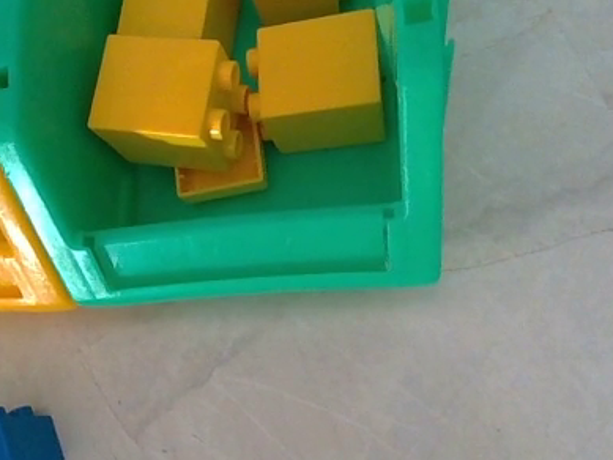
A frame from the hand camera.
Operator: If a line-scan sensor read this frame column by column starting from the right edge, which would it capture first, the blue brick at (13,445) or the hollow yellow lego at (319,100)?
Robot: The hollow yellow lego
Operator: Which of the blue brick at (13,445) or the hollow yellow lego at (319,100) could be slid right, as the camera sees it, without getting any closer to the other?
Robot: The hollow yellow lego
